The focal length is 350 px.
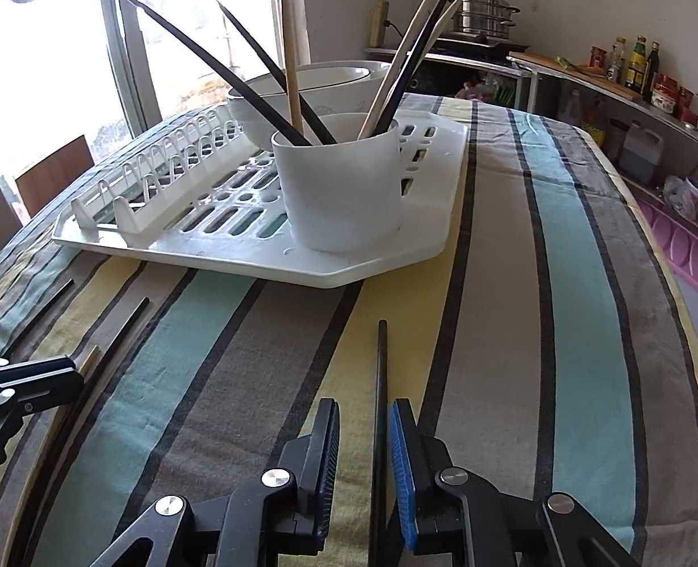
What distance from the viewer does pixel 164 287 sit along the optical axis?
20.0 centimetres

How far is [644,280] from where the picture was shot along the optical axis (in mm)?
176

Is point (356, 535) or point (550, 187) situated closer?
point (356, 535)

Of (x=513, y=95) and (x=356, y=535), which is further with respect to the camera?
(x=513, y=95)

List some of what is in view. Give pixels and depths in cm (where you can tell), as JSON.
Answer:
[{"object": "white drying rack", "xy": [392, 258], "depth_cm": 16.9}, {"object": "white cup", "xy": [342, 186], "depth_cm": 16.3}, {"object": "pink bin", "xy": [692, 258]}]

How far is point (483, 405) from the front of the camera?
0.132 m

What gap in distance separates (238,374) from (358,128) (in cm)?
15.1

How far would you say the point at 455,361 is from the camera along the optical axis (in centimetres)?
14.9

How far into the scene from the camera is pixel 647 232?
216mm

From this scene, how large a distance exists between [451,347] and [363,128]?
0.125m

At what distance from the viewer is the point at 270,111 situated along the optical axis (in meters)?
0.176

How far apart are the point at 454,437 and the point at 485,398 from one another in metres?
0.023

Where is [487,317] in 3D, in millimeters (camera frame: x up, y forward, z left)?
(-16, 166, -69)

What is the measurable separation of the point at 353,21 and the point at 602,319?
152.0 cm

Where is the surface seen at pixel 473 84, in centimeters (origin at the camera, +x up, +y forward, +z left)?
(78.8, 114.4, -47.1)

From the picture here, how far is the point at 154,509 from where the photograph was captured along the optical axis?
0.058m

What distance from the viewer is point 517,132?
1.196 ft

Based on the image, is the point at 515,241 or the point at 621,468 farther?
the point at 515,241
